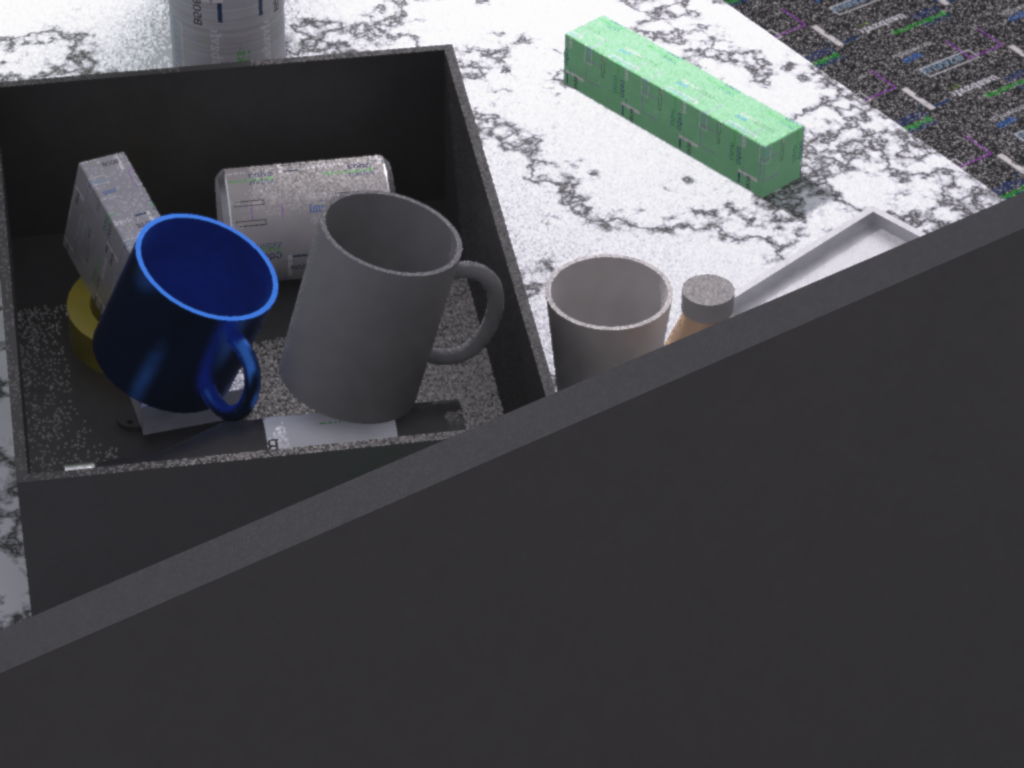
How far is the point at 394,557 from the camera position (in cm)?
122.4

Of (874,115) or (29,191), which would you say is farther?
(874,115)

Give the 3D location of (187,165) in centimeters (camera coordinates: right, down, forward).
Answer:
(-21.1, -14.2, 208.2)

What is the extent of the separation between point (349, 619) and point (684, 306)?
0.625m

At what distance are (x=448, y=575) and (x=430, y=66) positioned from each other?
86.6 cm

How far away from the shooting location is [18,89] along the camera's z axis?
2.025m

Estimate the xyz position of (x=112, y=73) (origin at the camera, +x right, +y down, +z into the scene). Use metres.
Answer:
(-0.254, -0.198, 2.035)

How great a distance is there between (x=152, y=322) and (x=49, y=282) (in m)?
0.239

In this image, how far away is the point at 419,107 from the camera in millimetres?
2086

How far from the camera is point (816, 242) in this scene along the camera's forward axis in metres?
2.082

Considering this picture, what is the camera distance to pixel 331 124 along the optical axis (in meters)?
2.082

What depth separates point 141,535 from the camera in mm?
1753

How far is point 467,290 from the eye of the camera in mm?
2053

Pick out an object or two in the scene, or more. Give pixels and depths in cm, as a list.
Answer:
- box [684,105]: 216.2 cm

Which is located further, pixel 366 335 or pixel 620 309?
pixel 620 309

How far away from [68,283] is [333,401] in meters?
0.301

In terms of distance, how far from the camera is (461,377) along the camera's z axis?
1.981 meters

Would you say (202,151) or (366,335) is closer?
(366,335)
